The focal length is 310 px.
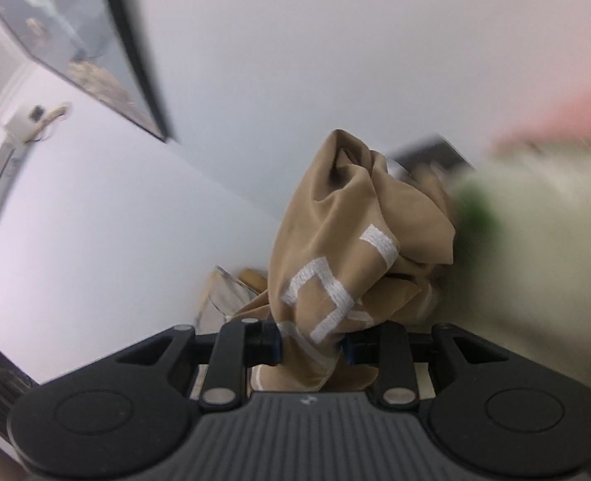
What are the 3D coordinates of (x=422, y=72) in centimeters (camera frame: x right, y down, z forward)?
(13.5, -18.2, 27.7)

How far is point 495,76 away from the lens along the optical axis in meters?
0.220

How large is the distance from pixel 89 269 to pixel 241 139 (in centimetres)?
116.9

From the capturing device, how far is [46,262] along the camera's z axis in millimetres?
1282

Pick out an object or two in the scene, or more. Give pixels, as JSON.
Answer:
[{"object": "cream garment", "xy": [554, 267]}, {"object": "small white wall fitting", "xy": [27, 126]}]

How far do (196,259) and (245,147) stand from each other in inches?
31.85

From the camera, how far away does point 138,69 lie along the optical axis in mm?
573

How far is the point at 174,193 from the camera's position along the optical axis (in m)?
1.417

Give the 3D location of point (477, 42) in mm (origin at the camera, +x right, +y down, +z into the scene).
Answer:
(161, -179, 198)

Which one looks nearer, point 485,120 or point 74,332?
point 485,120

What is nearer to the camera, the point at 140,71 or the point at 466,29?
the point at 466,29

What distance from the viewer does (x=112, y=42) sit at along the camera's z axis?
0.452 m

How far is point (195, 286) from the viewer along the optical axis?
1.451 m

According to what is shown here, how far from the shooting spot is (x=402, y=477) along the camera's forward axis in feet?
0.119

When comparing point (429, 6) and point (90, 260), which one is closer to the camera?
point (429, 6)

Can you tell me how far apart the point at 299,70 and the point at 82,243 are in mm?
1475

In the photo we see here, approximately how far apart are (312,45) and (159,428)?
1.305 feet

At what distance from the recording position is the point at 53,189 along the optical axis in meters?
1.273
